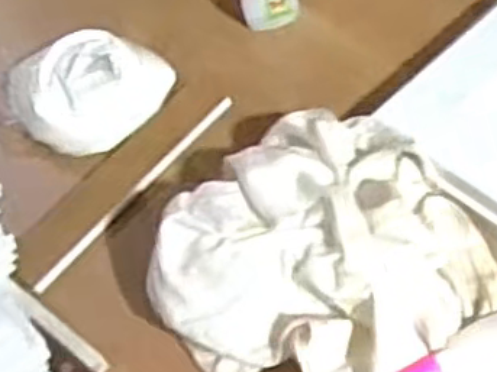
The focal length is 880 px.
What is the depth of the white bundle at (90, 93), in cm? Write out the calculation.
Edges: (31, 138), (144, 47)
Physical size ≈ 10.4 cm
Size in pixels = √((144 - 31)² + (138 - 47)²) = 145 px
Distance from the camera = focal length · physical size / size in pixels = 880 · 10.4 / 145 = 63.1 cm
